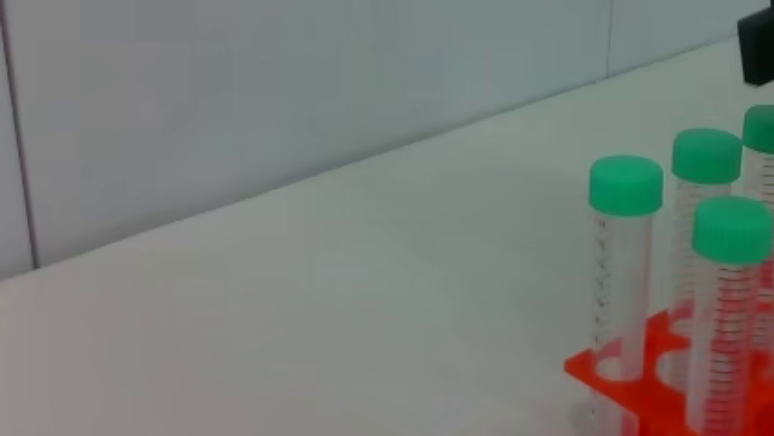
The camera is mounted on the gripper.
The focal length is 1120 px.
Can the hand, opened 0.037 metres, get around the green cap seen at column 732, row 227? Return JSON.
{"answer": true}
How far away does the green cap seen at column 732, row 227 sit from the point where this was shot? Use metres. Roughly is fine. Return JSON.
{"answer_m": 0.29}
